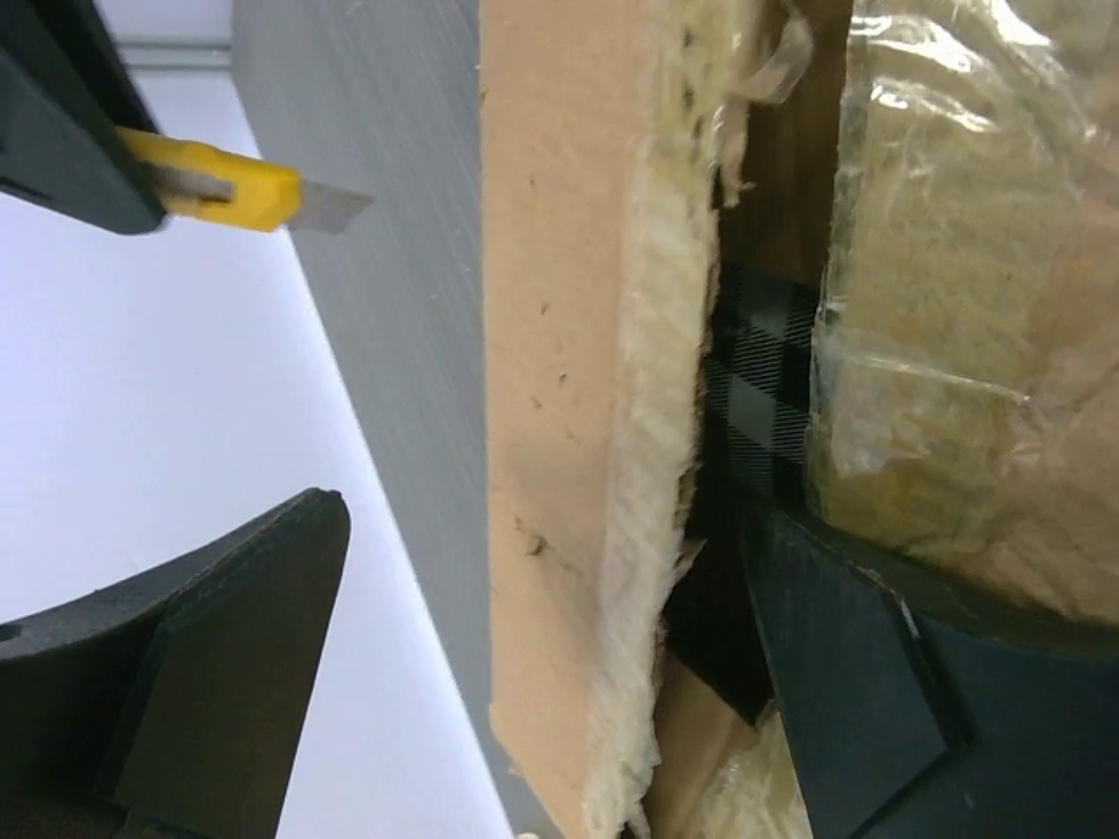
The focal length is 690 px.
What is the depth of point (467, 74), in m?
0.346
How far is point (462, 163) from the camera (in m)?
0.373
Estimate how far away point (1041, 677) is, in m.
0.061
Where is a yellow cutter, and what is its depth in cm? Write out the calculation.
Pixel: (203, 182)
Edges: (232, 224), (247, 158)
Apparent span = sqrt((247 - 232)**2 + (224 - 158)**2) = 68 px
Physical span ~ 1.9 cm
Distance from the camera = focal length * physical span / apparent span = 690 * 1.9 / 68 = 19.3 cm
